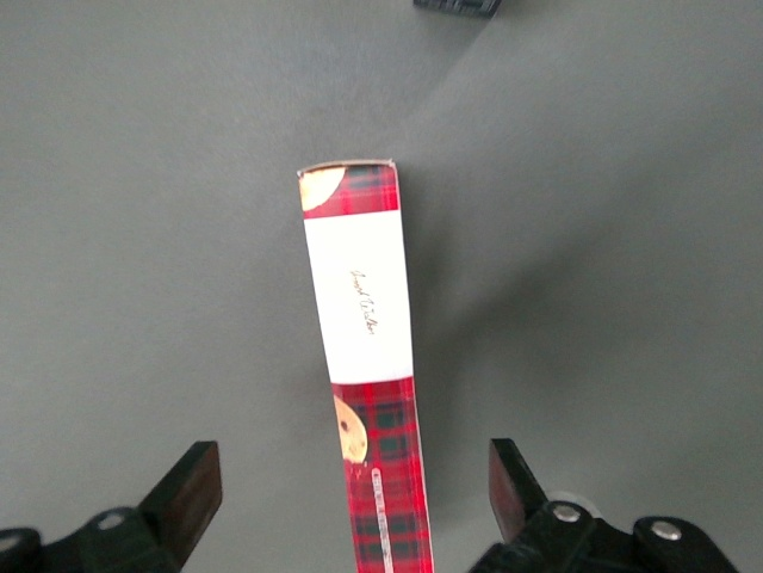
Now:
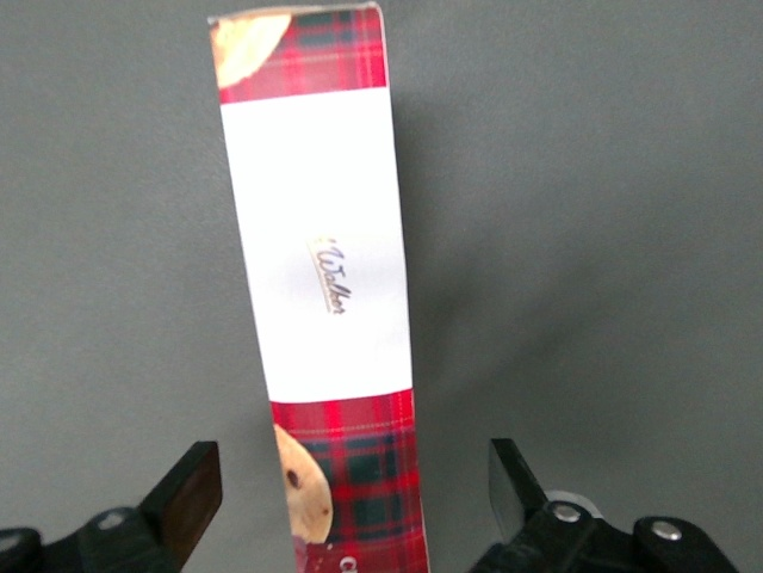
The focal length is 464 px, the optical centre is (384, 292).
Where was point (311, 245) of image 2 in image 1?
[356, 296]
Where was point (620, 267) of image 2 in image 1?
[560, 284]
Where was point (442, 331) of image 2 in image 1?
[435, 327]
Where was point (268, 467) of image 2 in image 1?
[313, 419]
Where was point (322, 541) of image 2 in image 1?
[361, 461]
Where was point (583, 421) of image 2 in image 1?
[534, 389]
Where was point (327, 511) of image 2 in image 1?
[364, 444]
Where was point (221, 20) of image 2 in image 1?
[304, 172]
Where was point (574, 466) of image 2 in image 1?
[527, 419]
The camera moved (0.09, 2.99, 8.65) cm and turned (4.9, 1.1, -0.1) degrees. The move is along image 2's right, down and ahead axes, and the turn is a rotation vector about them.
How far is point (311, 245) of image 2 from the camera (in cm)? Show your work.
Same point in image 1: (356, 296)
Lens distortion: small
Corrected for the turn = (356, 296) rotated by (-4.9, -1.1, 0.1) degrees = (347, 336)
Shift in y = 336 - 245 = 91 px
Pixels from centre = 336 - 292 = 44 px
Depth = (focal length * move down - pixels from centre * move ahead) / shift = (464 * 2.99 - 44 * 8.65) / 91 = (1387.36 - 380.6) / 91 = 1006.76 / 91 = 11.1 cm
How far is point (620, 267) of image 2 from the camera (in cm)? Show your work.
Same point in image 1: (560, 284)
Lens distortion: small
Corrected for the turn = (560, 284) rotated by (-4.9, -1.1, 0.1) degrees = (550, 324)
Shift in x = 550 - 620 = -70 px
Pixels from centre = 550 - 384 = 166 px
Depth = (focal length * move right - pixels from centre * move ahead) / shift = (464 * 0.09 - 166 * 8.65) / (-70) = (41.76 - 1435.9) / (-70) = -1394.14 / (-70) = 19.9 cm
